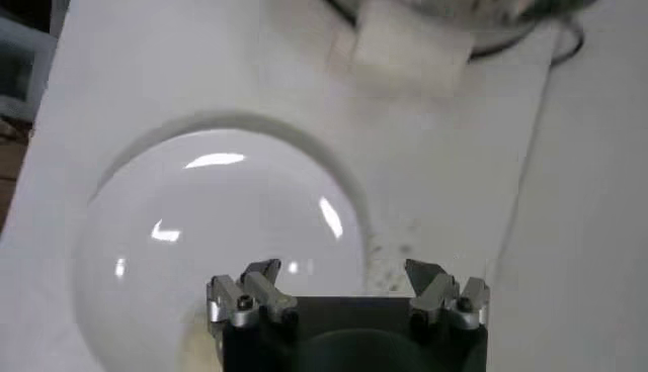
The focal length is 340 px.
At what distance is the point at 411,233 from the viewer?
0.447m

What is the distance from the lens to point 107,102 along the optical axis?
35.5 cm

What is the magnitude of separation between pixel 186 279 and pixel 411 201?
0.956 ft

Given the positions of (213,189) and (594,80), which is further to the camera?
(594,80)

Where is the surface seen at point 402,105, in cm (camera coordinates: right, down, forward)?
(9.7, -10.9, 43.5)

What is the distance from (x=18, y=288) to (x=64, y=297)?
42 mm

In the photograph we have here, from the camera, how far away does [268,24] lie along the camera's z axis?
1.279 ft

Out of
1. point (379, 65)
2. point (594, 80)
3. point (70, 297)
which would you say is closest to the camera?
point (379, 65)

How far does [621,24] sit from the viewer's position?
0.416 metres

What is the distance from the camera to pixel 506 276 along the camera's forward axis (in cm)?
47.0

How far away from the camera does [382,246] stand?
17.21 inches

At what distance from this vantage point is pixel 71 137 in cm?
34.9

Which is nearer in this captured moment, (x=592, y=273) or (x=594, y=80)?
(x=592, y=273)

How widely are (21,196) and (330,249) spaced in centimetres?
33.1

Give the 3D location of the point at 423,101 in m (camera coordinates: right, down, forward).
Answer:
(0.126, -0.117, 0.442)

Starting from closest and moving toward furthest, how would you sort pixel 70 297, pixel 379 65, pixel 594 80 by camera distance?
pixel 379 65, pixel 70 297, pixel 594 80

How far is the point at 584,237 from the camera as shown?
38.2cm

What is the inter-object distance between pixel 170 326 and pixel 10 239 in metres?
0.183

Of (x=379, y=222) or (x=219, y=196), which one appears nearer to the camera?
(x=219, y=196)

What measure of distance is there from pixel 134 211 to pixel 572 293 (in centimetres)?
49.3

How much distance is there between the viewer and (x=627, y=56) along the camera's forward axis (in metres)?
0.396

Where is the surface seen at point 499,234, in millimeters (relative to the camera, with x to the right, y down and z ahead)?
(249, 64, 484)

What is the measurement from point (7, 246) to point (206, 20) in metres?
0.314
